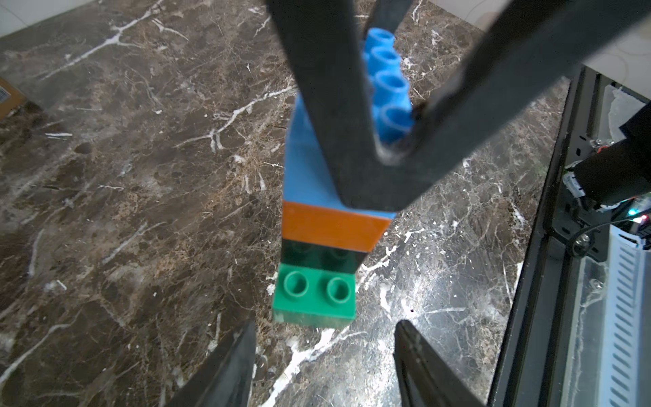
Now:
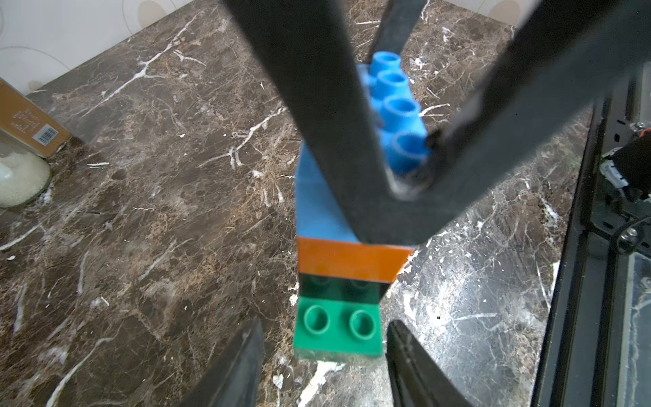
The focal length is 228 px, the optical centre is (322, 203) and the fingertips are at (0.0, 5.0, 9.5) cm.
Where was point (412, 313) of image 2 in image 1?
[387, 306]
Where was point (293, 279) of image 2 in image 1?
[272, 268]
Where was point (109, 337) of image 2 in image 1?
[65, 323]
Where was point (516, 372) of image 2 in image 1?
[479, 363]
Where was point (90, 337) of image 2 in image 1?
[42, 323]
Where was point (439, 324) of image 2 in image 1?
[412, 316]
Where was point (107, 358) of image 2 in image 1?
[62, 346]
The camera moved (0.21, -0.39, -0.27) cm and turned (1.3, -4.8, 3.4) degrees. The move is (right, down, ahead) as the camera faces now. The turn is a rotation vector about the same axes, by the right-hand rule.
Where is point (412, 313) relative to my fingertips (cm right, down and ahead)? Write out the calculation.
Same point in image 1: (387, 306)
Lens distortion: small
Corrected for the turn = (387, 306) rotated by (-1.3, 4.8, -3.4) degrees = (416, 311)
Disparity in x = 416 - 412 = 4 px, too small to triangulate
Estimated depth: about 22.7 cm
Right of the camera: about 9.0 cm
Down from the camera: about 10.2 cm
From the fingertips = (right, down, depth) - fingertips = (9.0, 10.2, 22.7) - (0.0, 5.0, 9.5) = (9.0, 5.2, 13.2) cm
Would closing now pinch that exact spot? no
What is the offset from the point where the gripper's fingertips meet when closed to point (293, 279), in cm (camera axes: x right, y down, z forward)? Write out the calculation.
Same point in image 1: (272, 268)
Lens distortion: small
Corrected for the turn = (272, 268) rotated by (-1.3, 4.8, -3.4) degrees = (295, 275)
Disparity in y = 275 - 279 = -4 px, too small to triangulate
Estimated depth: about 23.8 cm
Right of the camera: about -3.0 cm
Down from the camera: about 7.4 cm
From the fingertips = (right, down, depth) - fingertips = (-3.0, 7.4, 23.8) - (0.0, 5.0, 9.5) = (-3.0, 2.4, 14.3) cm
Would closing now pinch that exact spot? no
